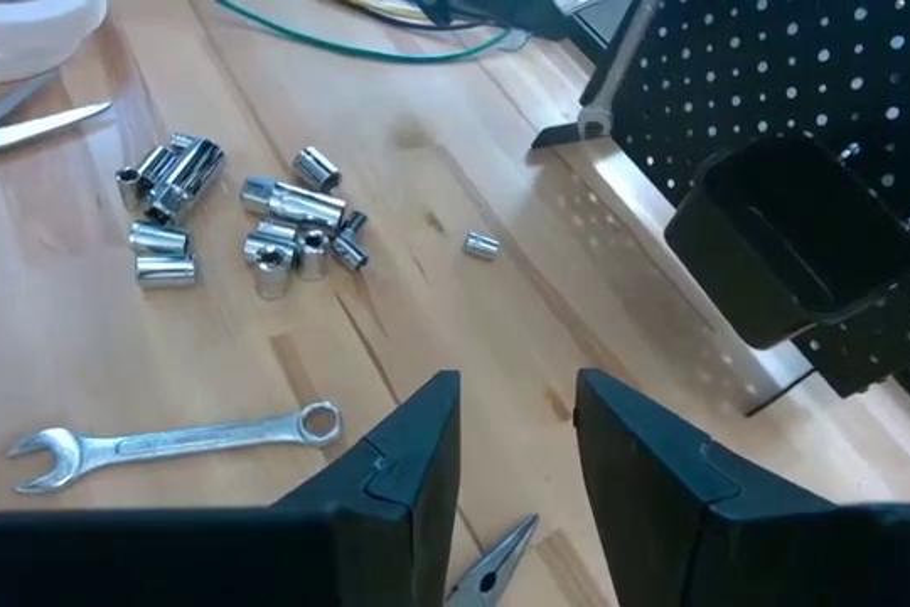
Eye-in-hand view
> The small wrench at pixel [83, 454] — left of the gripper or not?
Yep
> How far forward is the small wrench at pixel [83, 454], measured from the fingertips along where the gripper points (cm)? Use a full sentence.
The along-axis distance from the fingertips to the small wrench at pixel [83, 454] works out to 9.3 centimetres.
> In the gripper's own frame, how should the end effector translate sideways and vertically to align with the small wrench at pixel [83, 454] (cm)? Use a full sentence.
To center the small wrench at pixel [83, 454] on the tool axis, the gripper moves 17.9 centimetres to the left and 8.4 centimetres down.
